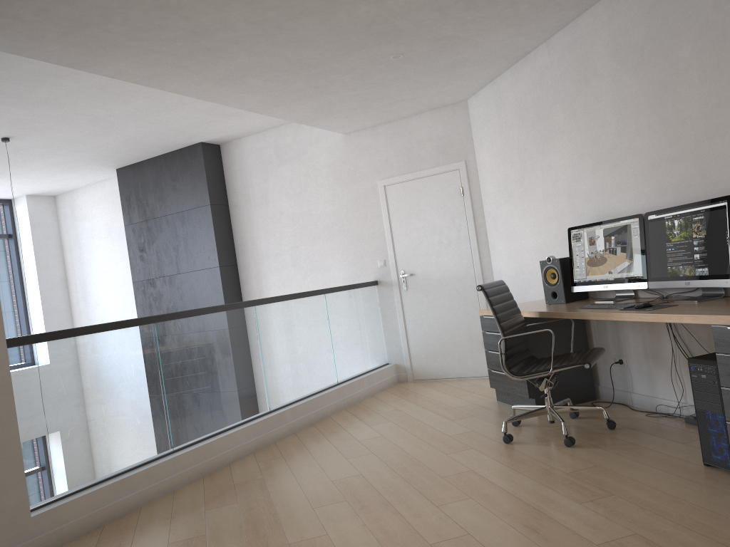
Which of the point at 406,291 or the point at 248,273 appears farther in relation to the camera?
the point at 248,273

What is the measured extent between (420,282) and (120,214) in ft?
14.9

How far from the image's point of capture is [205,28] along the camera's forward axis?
3644mm

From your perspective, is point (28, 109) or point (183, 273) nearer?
point (28, 109)

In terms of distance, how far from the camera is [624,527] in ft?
8.29

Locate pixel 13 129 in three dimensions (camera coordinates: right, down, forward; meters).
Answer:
(-3.30, -1.35, 5.94)

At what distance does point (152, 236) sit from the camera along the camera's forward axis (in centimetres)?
789

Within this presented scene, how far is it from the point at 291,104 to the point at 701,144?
10.5 ft

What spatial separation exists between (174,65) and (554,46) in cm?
271

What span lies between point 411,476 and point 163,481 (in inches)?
60.5

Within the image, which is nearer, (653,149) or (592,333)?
(653,149)

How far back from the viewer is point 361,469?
3806mm

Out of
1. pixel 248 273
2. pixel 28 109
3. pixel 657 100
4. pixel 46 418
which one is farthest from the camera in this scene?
pixel 248 273

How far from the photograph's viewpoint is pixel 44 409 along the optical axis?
3.39 metres

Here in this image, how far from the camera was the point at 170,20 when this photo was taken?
348cm

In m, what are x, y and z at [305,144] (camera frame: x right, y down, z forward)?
(-0.66, -1.44, 7.05)

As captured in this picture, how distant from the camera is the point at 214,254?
740 centimetres

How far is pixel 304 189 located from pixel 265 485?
3998 mm

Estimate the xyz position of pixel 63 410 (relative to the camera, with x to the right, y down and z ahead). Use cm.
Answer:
(-166, 76, 348)

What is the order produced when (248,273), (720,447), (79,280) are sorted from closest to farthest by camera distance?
1. (720,447)
2. (248,273)
3. (79,280)

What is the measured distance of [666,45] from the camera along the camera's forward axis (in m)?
3.62

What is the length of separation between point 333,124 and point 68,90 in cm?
239

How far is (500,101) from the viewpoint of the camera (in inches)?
217
